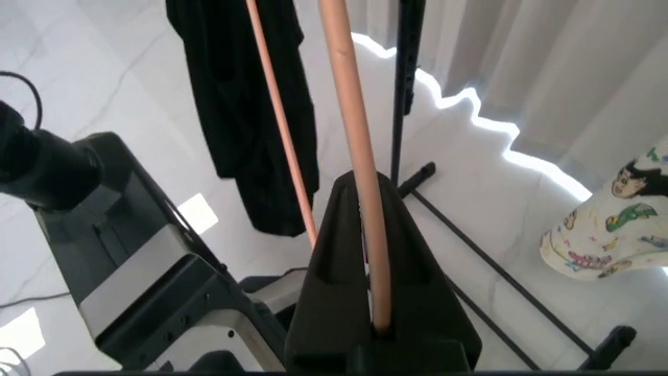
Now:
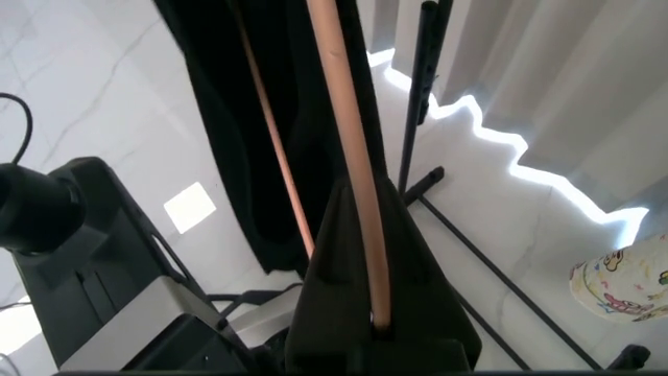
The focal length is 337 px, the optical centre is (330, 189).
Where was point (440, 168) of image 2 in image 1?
[432, 164]
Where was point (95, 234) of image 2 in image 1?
[110, 193]
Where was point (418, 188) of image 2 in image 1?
[410, 183]
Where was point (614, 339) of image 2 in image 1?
[601, 322]
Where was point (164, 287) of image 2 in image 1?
[170, 233]
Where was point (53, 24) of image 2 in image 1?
[64, 39]
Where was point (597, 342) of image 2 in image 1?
[585, 324]
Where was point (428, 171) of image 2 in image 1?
[420, 167]
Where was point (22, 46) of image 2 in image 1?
[35, 60]
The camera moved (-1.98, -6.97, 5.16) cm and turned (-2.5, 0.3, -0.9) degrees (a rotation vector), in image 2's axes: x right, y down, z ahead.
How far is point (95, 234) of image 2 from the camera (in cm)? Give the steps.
Same point in image 1: (110, 193)
Lens distortion: small
With the camera's turn undone = (110, 193) rotated by (2.5, -0.3, 0.9) degrees = (107, 175)
Parallax in y = 175 − 234 = -59 px
Pixels from centre = 175 − 189 = -14 px
Depth = (focal length × move down − pixels from centre × move ahead) / parallax = (337 × (-6.97) − (-14) × 5.16) / (-59) = (-2348.89 − (-72.24)) / (-59) = -2276.65 / (-59) = 38.6 cm
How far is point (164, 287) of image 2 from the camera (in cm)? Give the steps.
Same point in image 1: (170, 233)
Lens distortion: small
With the camera's turn undone = (170, 233) rotated by (2.5, -0.3, 0.9) degrees = (168, 216)
Parallax in y = 216 − 287 = -71 px
Pixels from centre = 216 − 189 = 27 px
Depth = (focal length × move down − pixels from centre × move ahead) / parallax = (337 × (-6.97) − 27 × 5.16) / (-71) = (-2348.89 − 139.32) / (-71) = -2488.21 / (-71) = 35.0 cm
